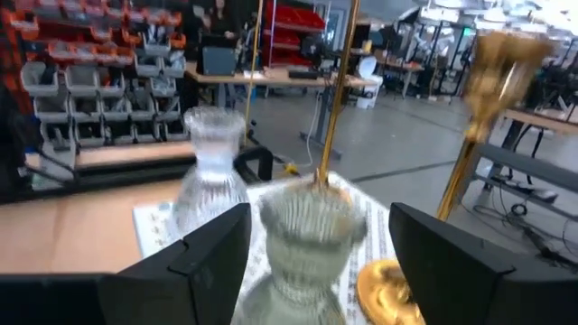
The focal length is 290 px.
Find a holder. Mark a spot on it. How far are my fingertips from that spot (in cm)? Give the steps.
Where the fingertips would meet: at (318, 214), depth ~ 10.9 cm
Holder: at (32, 70), depth ~ 163.7 cm
Forward = object depth - fingertip depth = 163.7 - 10.9 = 152.8 cm
Right of the fingertips ~ -146.8 cm
Down from the fingertips ~ -54.9 cm
Straight-line distance = sqrt(forward**2 + right**2 + down**2) = sqrt(152.8**2 + (-146.8)**2 + (-54.9)**2) = 218.9 cm
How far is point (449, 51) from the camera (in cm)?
562.4
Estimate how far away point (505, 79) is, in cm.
12.4
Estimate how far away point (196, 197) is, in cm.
19.9
